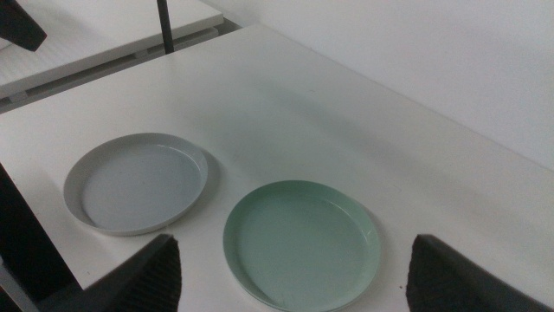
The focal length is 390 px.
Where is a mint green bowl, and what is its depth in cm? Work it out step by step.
Pixel: (302, 243)
Edge pixels: (223, 246), (381, 246)
Apparent size = 381 - 223 = 158 px
Real size ≈ 18.1 cm
Distance from the camera = focal length · real size / apparent size = 390 · 18.1 / 158 = 44.7 cm
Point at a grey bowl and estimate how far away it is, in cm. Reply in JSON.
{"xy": [138, 181], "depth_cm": 53.9}
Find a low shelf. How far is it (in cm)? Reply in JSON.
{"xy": [103, 35], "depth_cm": 87.1}
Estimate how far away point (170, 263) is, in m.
0.105
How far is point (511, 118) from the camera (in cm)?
59.6
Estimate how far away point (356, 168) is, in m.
0.569
